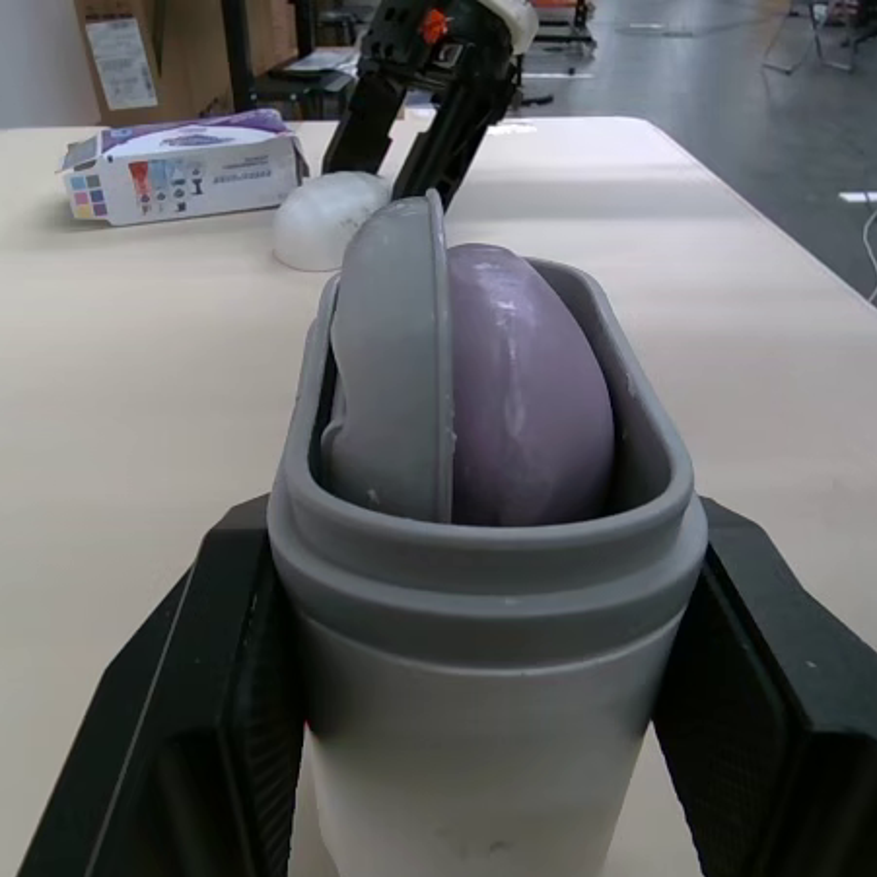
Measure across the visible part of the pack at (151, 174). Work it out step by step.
Physical size ≈ 11.8 cm
Edges: (65, 186), (302, 154)
Apparent size = √((302 − 65)² + (186 − 154)²) = 239 px
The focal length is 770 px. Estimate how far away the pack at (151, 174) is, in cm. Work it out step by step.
Depth = focal length × physical size ÷ apparent size = 770 × 11.8 ÷ 239 = 38.0 cm
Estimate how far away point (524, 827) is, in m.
0.081
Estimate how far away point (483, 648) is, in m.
0.063
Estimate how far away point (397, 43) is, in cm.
31.9
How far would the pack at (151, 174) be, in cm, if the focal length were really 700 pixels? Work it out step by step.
Depth = focal length × physical size ÷ apparent size = 700 × 11.8 ÷ 239 = 34.6 cm
